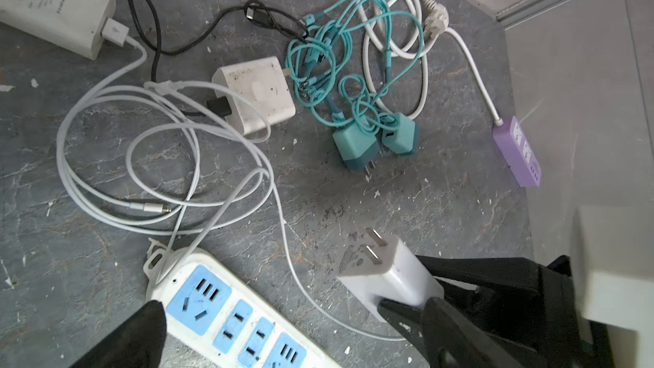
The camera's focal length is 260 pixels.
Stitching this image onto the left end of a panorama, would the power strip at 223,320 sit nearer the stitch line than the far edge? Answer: no
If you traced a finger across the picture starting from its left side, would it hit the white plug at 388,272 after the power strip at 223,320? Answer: yes
